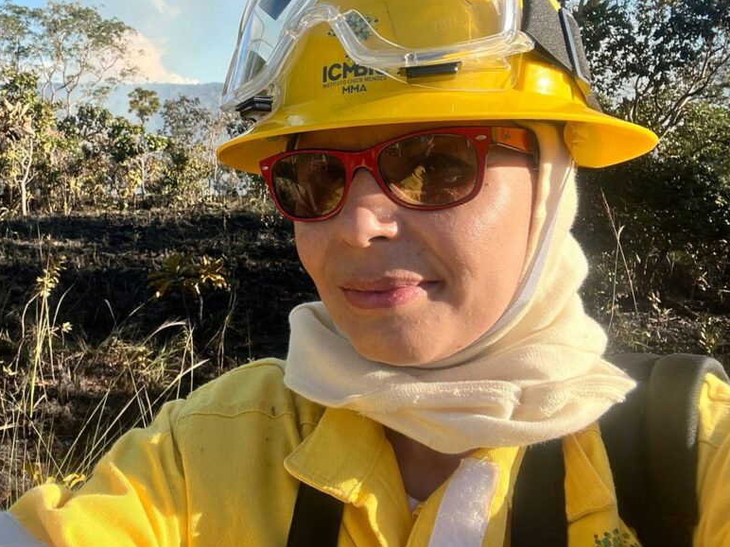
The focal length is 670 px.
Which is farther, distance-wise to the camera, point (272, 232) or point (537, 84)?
point (272, 232)

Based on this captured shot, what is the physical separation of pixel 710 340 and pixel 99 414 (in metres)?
4.13

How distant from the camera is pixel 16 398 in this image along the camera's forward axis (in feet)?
13.9

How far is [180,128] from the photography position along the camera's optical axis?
2311 cm

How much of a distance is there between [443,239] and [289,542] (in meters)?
0.57

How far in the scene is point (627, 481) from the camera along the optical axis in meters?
1.13

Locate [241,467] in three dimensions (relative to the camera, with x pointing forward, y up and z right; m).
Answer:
(1.21, -0.35, -0.22)

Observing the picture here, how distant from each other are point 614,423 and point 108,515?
871mm

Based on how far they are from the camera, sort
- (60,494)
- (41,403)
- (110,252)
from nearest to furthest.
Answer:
1. (60,494)
2. (41,403)
3. (110,252)

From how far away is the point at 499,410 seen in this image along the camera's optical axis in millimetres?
1118

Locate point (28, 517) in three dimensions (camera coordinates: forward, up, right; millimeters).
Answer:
(1128, -416, -573)

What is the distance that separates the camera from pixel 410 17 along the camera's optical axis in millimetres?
1217

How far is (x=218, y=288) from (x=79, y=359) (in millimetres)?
1807

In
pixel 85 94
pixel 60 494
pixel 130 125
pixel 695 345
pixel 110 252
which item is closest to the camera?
pixel 60 494

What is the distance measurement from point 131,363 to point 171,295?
214cm

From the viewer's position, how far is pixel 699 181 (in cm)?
587

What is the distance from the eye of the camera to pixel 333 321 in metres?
1.32

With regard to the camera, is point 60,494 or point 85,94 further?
point 85,94

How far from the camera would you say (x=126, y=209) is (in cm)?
1311

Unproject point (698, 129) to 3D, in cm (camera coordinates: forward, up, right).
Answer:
(633, 133, 307)

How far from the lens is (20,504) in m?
1.14

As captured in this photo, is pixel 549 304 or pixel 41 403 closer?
pixel 549 304

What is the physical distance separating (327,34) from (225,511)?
0.90 metres
